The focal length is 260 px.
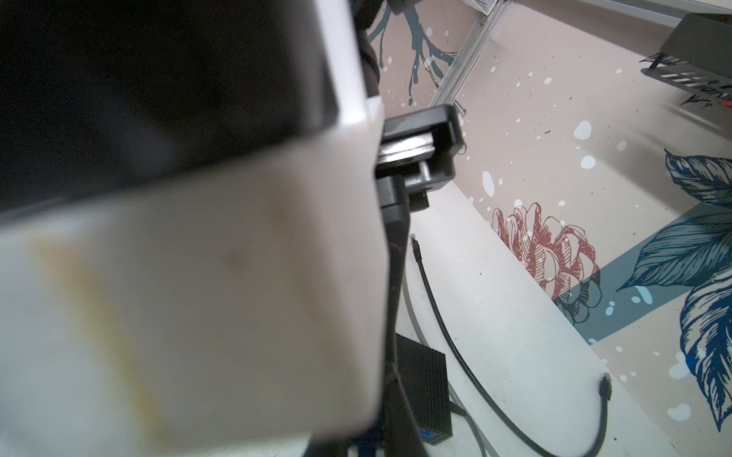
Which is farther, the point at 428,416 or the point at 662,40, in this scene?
the point at 662,40

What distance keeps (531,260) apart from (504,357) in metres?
0.31

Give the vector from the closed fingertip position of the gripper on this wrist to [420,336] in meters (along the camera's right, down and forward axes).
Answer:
(0.065, 0.069, 0.198)

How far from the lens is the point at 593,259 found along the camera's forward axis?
483 millimetres

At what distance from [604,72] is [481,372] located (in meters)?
0.56

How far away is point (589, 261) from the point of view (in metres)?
0.49

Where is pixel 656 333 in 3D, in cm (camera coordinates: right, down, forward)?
(47.0, 16.5, 41.2)

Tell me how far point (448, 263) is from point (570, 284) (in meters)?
0.29

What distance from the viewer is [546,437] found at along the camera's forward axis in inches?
10.96

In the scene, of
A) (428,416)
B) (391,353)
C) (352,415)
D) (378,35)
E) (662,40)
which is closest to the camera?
(352,415)

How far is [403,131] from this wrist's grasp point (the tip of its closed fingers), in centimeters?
8.3

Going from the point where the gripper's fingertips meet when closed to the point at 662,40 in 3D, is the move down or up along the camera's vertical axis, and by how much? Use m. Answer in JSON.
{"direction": "up", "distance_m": 0.335}

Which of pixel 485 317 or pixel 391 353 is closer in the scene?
pixel 391 353

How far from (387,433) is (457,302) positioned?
0.33 meters

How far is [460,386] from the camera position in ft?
0.90

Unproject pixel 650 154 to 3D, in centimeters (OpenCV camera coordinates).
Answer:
(48.1, -11.1, 43.2)

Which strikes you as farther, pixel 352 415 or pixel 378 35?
pixel 378 35

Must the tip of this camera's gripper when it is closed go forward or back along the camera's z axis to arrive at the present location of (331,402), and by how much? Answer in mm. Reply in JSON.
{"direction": "back", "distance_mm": 48}

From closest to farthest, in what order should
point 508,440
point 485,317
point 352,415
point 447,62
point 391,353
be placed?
point 352,415
point 391,353
point 508,440
point 485,317
point 447,62

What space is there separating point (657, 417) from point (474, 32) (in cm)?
81.7

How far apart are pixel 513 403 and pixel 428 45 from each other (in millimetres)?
727

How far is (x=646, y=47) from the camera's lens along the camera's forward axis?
1.445 feet

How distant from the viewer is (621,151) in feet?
1.51

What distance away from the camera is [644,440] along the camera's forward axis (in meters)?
0.34

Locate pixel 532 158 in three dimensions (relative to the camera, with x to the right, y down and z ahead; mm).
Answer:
(380, -140, 580)

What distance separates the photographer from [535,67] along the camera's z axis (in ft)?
1.90

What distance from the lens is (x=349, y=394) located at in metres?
0.05
